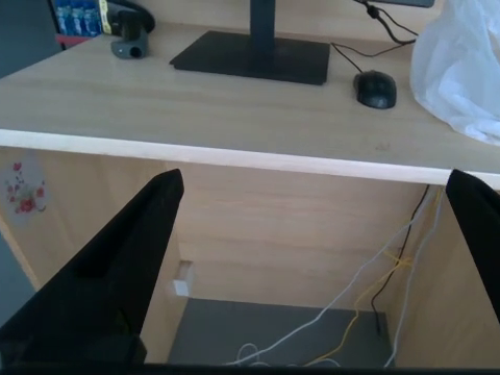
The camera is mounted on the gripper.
Give me the width of the mouse, please. Measure in millimeters. Answer in JSON.

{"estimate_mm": 50}

